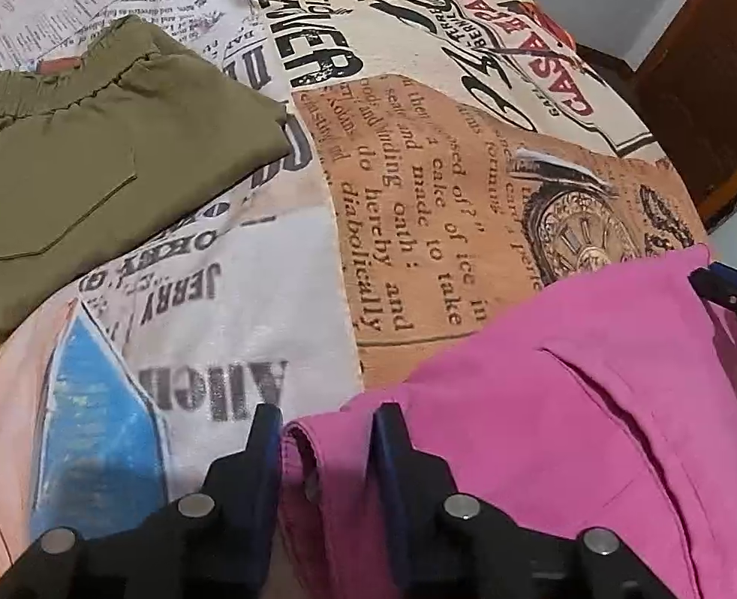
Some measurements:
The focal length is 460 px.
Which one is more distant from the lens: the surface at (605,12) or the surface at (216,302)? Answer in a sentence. Ranking the surface at (605,12) and the surface at (216,302) by depth, the farther comes out as the surface at (605,12).
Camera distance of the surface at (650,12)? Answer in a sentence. The surface at (650,12) appears at a camera distance of 1578 mm.
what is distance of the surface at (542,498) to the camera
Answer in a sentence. The distance between the lens and the surface at (542,498) is 121 mm.
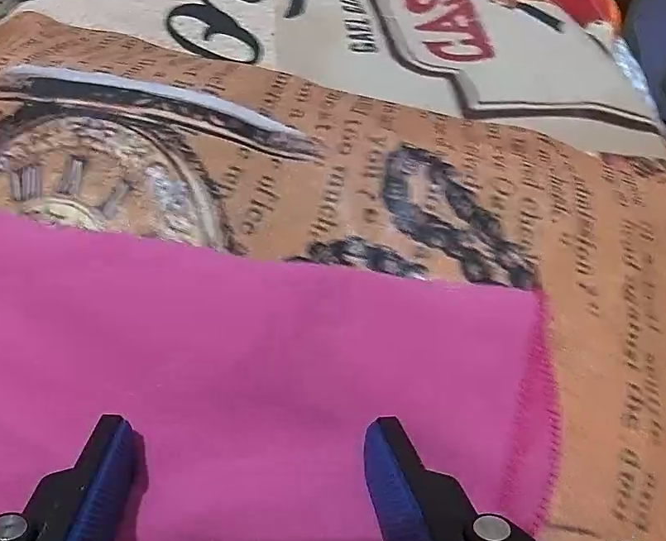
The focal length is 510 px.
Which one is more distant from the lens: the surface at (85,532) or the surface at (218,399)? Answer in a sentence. Ranking the surface at (85,532) and the surface at (218,399) by depth, the farther comes out as the surface at (218,399).
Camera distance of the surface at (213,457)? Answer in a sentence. The surface at (213,457) appears at a camera distance of 108 mm.
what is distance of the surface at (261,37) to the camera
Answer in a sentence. The distance between the lens and the surface at (261,37) is 234 mm.
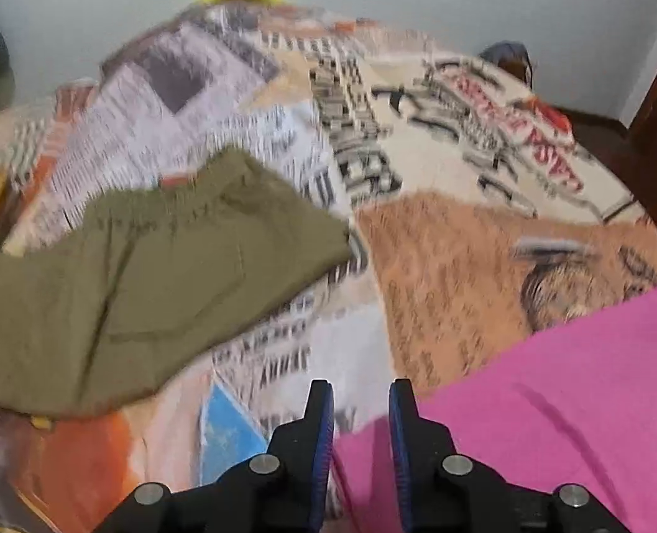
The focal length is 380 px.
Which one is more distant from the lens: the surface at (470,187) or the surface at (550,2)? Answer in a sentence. Ranking the surface at (470,187) and the surface at (550,2) by depth, the farther comes out as the surface at (550,2).
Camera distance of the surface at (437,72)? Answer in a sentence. The surface at (437,72) appears at a camera distance of 483 mm.
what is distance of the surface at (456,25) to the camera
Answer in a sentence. The distance between the lens and the surface at (456,25) is 1235 mm.
